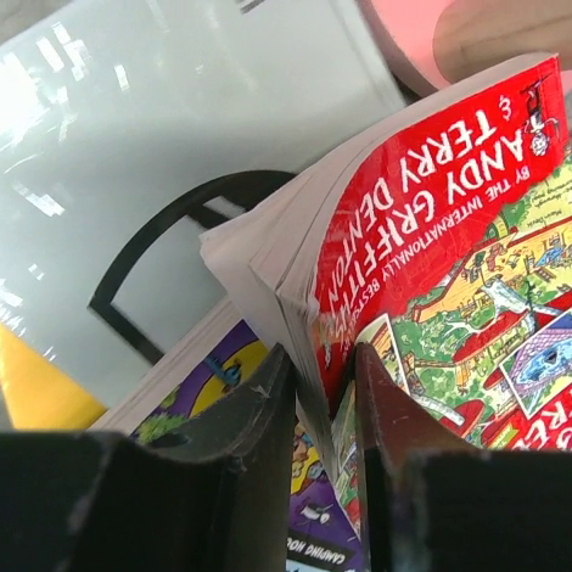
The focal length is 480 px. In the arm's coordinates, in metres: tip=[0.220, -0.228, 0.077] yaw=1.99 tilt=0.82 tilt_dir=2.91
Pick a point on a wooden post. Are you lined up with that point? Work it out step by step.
Wooden post: at (480, 33)
Going straight down, the gripper lands at: (328, 351)
Gap right in the image ≈ 0.070 m
Gap up in the image ≈ 0.103 m
Image right, in the arm's axes = (cos(yaw), sin(yaw)) = (cos(1.99), sin(1.99)) = (-0.407, 0.913)
Image up, in the arm's axes = (-sin(yaw), cos(yaw)) = (-0.913, -0.407)
Move = gap right × image right + gap up × image up = 0.070 × (-0.407, 0.913) + 0.103 × (-0.913, -0.407) = (-0.123, 0.022) m
Goal = tip + move = (0.220, -0.228) + (-0.123, 0.022) = (0.097, -0.206) m
Distance to move = √((-0.123)² + 0.022²) = 0.125 m
Lined up (within 0.02 m)? 0.125 ≥ 0.02, so no
